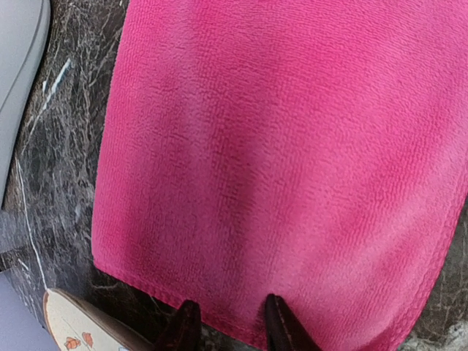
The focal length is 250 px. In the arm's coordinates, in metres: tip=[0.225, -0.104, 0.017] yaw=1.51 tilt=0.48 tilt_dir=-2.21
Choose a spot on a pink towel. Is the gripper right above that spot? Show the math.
Pink towel: pixel (285, 150)
Where the gripper would land: (238, 302)
Gap right in the image ~ 0.017 m
Gap up in the image ~ 0.063 m
Image right, in the arm's axes = (cos(yaw), sin(yaw)) = (cos(1.51), sin(1.51)) = (0.061, 0.998)
Image up, in the arm's axes = (-sin(yaw), cos(yaw)) = (-0.998, 0.061)
Move = gap right * image right + gap up * image up = 0.017 * (0.061, 0.998) + 0.063 * (-0.998, 0.061) = (-0.062, 0.021) m
New position = tip + move = (0.225, -0.104) + (-0.062, 0.021) = (0.163, -0.083) m
Length of the move = sqrt((-0.062)**2 + 0.021**2) = 0.065 m
Lined up (within 0.02 m)? 0.065 >= 0.02, so no
